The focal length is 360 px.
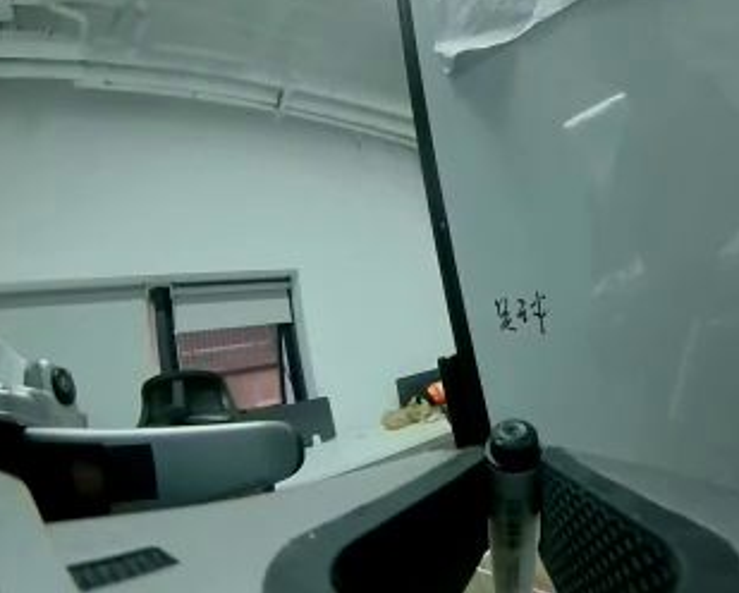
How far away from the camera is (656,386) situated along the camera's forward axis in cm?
16.0

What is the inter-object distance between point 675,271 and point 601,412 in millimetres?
105

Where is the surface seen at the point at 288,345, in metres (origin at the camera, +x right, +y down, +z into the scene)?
(-0.529, 0.313, 2.470)

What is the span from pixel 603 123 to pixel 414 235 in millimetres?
2581

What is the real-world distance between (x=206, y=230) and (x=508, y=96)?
7.324ft

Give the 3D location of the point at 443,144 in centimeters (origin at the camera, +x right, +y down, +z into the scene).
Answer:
(6.0, -13.7, 30.9)

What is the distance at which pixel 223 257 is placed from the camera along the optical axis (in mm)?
2211

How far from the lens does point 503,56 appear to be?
0.788ft

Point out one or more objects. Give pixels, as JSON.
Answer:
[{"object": "black whiteboard marker", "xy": [510, 546]}]

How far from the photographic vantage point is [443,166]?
30.9cm

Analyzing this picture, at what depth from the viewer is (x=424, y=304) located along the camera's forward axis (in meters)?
2.614

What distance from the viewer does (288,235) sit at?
238.0 cm

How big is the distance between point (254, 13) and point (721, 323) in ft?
9.688

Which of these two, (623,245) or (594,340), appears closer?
(623,245)

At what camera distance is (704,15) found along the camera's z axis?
0.108 metres

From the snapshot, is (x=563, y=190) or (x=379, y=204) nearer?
(x=563, y=190)

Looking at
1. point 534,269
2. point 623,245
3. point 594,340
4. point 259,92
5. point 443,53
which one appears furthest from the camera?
point 259,92

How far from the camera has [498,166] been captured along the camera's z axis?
25.4 centimetres
